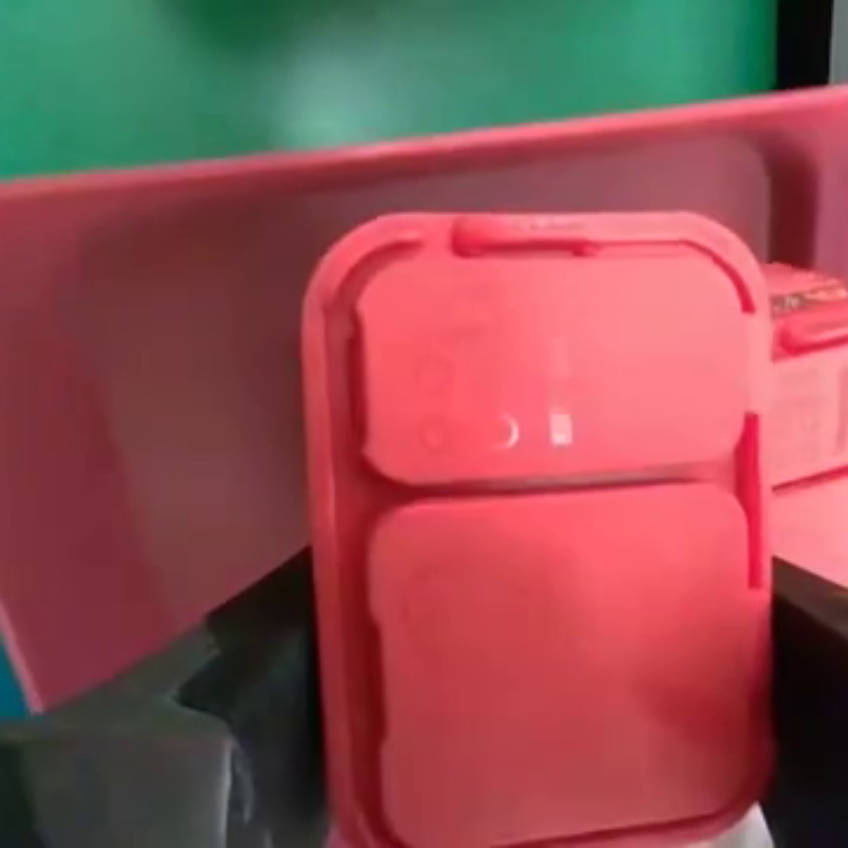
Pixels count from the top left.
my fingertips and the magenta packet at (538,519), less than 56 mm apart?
Yes.
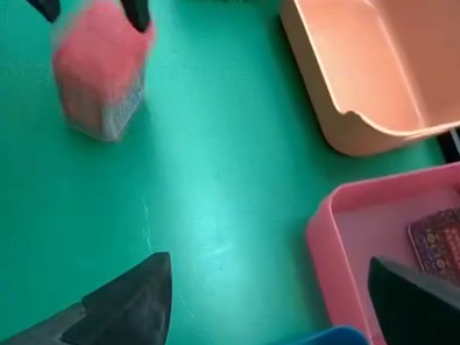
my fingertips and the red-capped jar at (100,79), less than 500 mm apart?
Yes.
